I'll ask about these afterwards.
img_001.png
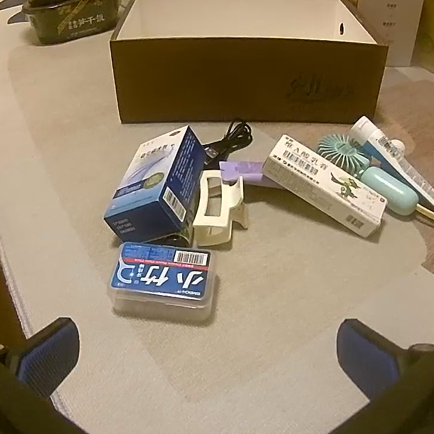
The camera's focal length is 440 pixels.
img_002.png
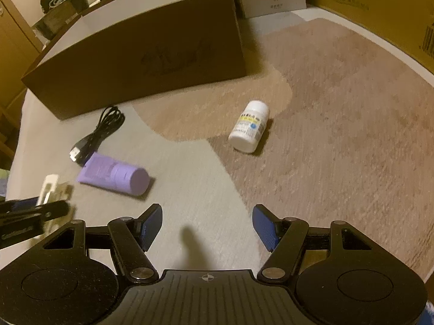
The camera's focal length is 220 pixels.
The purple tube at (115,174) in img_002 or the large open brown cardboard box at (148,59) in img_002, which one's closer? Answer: the purple tube
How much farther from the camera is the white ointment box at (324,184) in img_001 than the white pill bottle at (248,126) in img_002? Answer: 0.212 m
